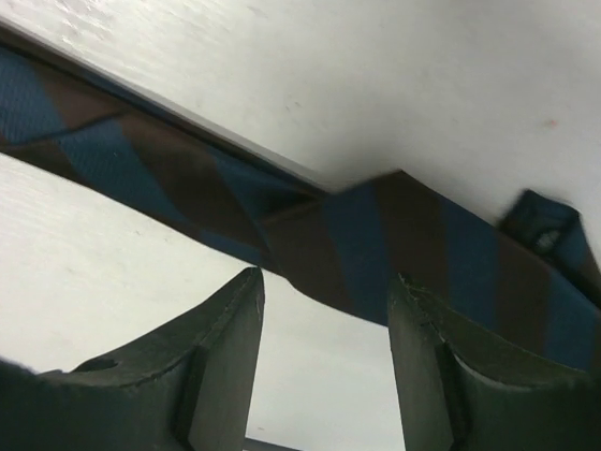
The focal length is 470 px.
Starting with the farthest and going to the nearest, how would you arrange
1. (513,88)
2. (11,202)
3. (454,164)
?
(11,202)
(454,164)
(513,88)

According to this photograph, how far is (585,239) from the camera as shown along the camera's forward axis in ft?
0.574

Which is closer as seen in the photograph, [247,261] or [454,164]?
[454,164]

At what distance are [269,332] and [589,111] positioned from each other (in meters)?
0.171

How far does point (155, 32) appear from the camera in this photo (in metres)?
0.135

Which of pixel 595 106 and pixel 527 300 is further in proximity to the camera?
pixel 527 300

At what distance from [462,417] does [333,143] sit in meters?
0.110

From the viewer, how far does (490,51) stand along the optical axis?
133 mm

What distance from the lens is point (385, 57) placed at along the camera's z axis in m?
0.137

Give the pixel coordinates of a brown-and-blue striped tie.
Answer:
[398, 233]

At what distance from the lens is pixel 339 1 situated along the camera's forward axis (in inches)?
4.98

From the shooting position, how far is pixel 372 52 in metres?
0.136

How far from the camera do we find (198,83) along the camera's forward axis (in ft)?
0.477

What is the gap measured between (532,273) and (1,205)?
0.207 metres

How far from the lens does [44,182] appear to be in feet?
0.577

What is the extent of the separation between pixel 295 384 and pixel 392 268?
0.130m

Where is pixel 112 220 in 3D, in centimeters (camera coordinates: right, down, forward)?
(-7.3, -0.2, 18.8)

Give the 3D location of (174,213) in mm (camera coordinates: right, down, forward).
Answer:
(-46, -5, 177)
